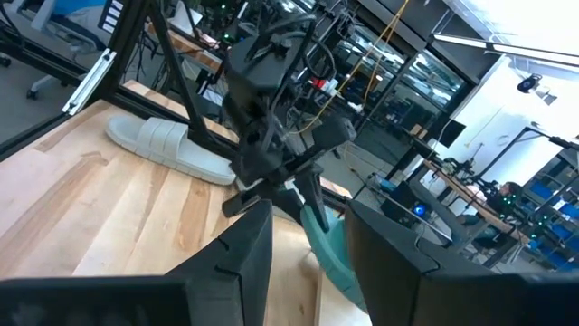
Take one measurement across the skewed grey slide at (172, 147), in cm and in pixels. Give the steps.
Physical size ≈ 8.3 cm
Opposite edges: (166, 165), (181, 124)
Size in the image = sqrt((181 - 166)^2 + (165 - 124)^2) = 44 px
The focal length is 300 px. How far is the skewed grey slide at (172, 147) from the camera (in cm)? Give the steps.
Distance = focal length * physical size / size in the image = 300 * 8.3 / 44 = 56.6 cm
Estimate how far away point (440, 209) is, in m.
3.386
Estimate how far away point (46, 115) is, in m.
0.490
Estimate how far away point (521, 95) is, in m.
4.691
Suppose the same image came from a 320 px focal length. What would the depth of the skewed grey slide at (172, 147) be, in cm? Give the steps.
Distance = focal length * physical size / size in the image = 320 * 8.3 / 44 = 60.4 cm
